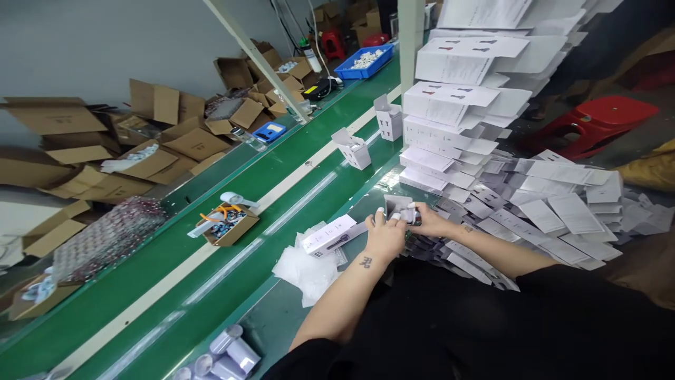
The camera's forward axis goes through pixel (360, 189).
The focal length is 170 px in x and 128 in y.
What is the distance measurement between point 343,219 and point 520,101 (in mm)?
600

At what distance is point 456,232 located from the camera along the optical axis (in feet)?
1.25

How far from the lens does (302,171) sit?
0.84m

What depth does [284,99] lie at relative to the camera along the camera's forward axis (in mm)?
940

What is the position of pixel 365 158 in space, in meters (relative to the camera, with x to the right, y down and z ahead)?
(0.022, -0.175, 0.707)

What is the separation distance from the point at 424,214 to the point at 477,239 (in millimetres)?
124

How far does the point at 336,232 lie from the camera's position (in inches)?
21.61

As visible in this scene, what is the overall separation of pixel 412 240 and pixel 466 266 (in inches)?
12.34

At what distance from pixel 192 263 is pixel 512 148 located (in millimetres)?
2623

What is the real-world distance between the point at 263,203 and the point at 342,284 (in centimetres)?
68.2

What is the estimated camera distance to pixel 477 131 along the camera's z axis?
43.4 centimetres

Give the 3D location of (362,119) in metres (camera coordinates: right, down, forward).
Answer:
(0.015, -0.529, 0.943)

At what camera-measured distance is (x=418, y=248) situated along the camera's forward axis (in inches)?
42.94

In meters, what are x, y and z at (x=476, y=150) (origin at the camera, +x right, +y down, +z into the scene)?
(0.314, -0.141, 0.445)

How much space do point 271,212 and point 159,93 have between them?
2778mm

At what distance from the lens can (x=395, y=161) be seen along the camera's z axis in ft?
2.53

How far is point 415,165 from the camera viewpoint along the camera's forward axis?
1.932 ft

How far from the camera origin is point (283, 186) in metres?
0.83
